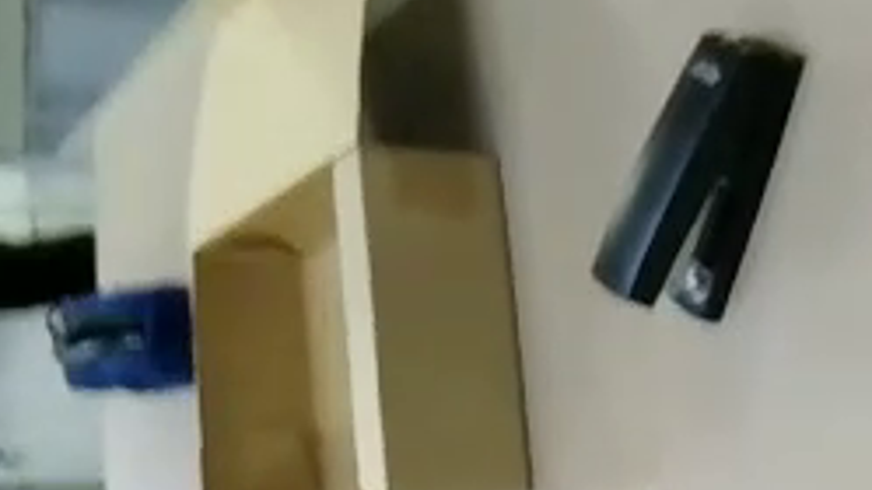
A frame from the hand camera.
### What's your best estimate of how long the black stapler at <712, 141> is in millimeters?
110 mm

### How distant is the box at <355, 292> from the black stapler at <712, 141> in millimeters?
211 mm

